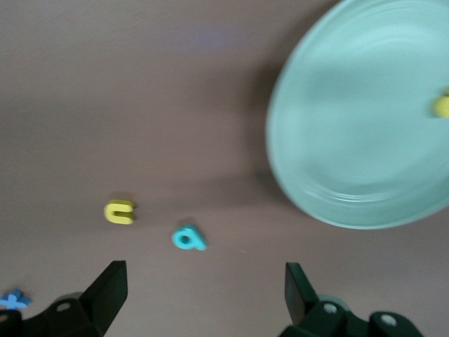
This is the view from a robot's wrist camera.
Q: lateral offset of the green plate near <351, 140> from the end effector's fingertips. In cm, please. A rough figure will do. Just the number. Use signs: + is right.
12
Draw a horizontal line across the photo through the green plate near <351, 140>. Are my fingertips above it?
no
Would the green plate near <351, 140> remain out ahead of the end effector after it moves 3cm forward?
yes
